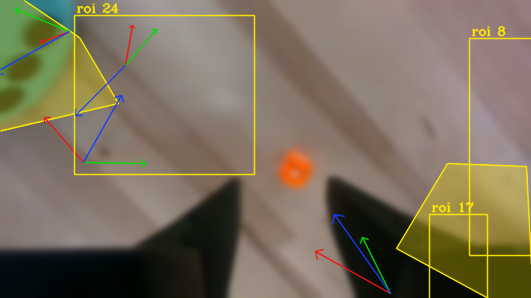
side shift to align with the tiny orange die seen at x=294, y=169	right 0.5 centimetres
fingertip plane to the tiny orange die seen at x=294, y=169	3.9 centimetres
